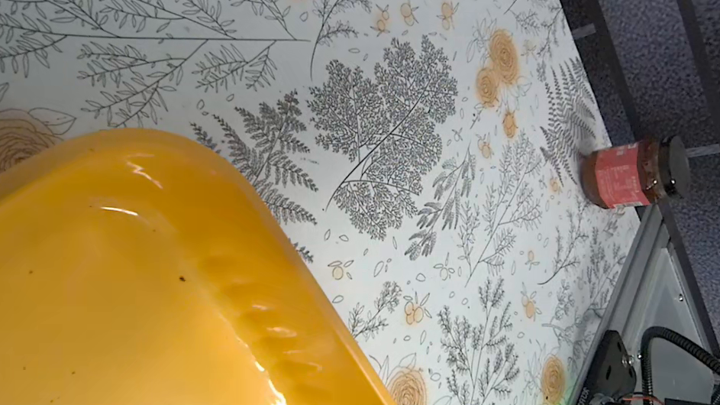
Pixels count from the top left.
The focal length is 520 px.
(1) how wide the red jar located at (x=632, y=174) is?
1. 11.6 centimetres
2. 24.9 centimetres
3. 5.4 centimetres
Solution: 3.
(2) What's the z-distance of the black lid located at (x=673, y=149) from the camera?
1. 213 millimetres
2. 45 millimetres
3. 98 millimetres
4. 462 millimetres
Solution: 4.
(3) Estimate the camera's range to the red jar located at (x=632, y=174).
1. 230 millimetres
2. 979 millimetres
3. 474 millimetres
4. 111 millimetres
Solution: 3.
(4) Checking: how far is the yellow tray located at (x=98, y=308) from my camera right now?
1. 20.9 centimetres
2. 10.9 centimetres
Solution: 1.
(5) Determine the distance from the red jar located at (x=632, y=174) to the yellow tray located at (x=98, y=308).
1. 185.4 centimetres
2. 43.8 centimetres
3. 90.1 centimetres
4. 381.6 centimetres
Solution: 2.
